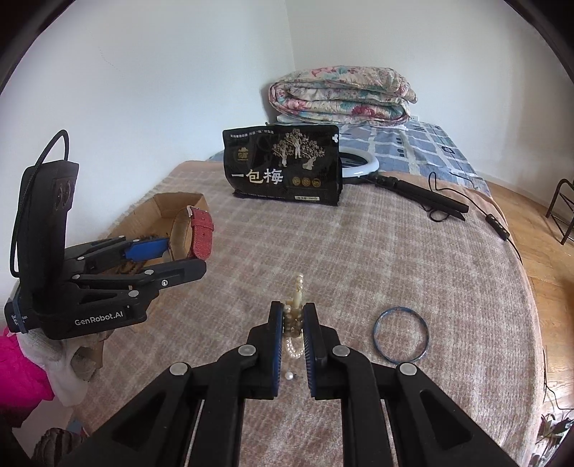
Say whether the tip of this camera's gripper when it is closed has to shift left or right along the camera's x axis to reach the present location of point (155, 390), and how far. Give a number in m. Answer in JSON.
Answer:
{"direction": "left", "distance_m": 0.042}

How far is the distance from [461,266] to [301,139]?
336 millimetres

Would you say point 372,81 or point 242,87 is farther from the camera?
point 242,87

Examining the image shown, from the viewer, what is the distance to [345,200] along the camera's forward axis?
411 mm

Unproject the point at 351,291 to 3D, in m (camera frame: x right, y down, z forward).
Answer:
(0.077, 0.052, 0.262)

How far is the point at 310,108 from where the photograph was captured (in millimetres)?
955

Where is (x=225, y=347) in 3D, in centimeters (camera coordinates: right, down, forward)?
(-7.2, 11.1, 22.7)

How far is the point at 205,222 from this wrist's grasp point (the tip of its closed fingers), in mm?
99

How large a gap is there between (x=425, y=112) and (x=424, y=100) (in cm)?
9.2

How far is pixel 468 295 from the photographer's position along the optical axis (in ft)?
0.730

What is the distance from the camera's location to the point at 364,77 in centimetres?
74.0

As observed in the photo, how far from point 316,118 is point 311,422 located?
1.184 meters

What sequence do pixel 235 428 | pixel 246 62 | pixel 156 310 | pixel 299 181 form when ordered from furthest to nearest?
1. pixel 246 62
2. pixel 299 181
3. pixel 156 310
4. pixel 235 428

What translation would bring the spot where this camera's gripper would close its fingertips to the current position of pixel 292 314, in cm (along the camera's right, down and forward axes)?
(0.1, -0.1, -1.1)

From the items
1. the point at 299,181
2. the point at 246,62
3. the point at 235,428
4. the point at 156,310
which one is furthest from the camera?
the point at 246,62

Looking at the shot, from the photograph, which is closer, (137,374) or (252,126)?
(137,374)

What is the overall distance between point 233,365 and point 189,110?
0.858 meters

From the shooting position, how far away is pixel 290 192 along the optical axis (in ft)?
1.351

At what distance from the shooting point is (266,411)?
17.2cm

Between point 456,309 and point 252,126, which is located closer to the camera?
point 456,309

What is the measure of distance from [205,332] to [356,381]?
0.228 m

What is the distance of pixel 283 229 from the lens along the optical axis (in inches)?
14.45

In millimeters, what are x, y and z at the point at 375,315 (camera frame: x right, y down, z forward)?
(100, 76, 234)

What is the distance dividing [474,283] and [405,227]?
0.498ft

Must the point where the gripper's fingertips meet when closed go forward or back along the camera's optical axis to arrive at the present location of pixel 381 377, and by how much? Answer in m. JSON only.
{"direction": "back", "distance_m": 0.066}

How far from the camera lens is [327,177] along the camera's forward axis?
0.370 m

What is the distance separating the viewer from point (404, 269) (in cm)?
27.5
